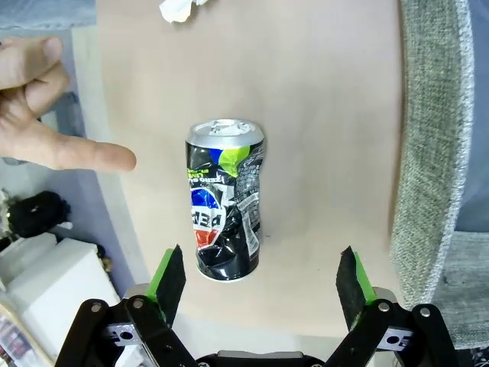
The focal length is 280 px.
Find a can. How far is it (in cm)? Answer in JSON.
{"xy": [224, 199], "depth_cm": 18.0}
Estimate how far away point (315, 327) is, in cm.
26.4
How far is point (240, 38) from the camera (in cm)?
17.6
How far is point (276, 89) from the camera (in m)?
0.184
